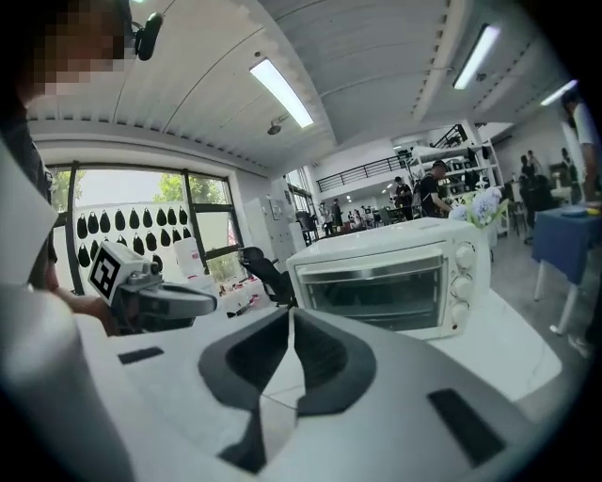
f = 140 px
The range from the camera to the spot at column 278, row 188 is four hundred nine centimetres.
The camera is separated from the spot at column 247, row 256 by one hundred forty centimetres.
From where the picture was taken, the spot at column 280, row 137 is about two hundred thirty-eight centimetres away.
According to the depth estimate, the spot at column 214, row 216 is two hundred forty-four centimetres from the camera.
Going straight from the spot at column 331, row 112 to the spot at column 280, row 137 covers one hundred four centimetres.
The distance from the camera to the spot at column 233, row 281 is two hundred forty-two centimetres.
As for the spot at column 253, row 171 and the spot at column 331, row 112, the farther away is the spot at column 253, row 171.
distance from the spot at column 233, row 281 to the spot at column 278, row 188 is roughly two hundred ninety centimetres
